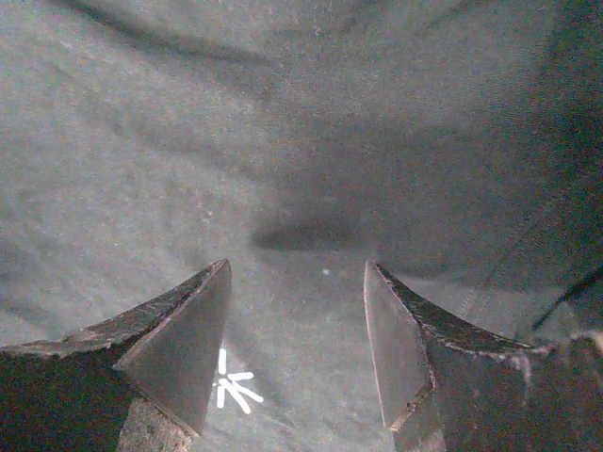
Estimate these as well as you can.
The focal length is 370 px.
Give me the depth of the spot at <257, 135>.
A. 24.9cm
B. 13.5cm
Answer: B
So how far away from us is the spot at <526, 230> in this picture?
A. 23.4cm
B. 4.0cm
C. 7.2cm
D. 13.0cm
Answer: D
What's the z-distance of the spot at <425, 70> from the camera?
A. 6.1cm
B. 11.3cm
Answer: B
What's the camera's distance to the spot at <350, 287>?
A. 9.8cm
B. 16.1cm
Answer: B
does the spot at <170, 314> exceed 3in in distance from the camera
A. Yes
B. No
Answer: A
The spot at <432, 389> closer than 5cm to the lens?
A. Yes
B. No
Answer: B
